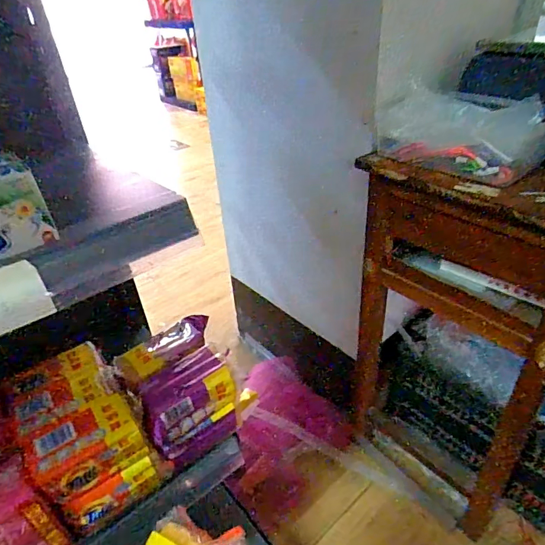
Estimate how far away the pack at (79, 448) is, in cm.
48.7
